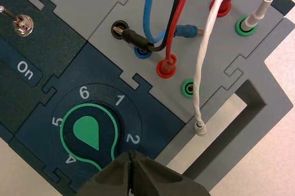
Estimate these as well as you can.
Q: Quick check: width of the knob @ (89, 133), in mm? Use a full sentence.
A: To fit around the knob @ (89, 133), the fingers should spread 41 millimeters.
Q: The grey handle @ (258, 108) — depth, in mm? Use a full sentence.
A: The distance between the lens and the grey handle @ (258, 108) is 156 millimeters.
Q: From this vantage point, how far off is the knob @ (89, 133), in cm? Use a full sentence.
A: Along the camera's viewing axis, the knob @ (89, 133) is 15.1 centimeters out.
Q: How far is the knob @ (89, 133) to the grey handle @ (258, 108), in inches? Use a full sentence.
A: In the real scene, the knob @ (89, 133) and the grey handle @ (258, 108) are separated by 4.9 inches, point to point.
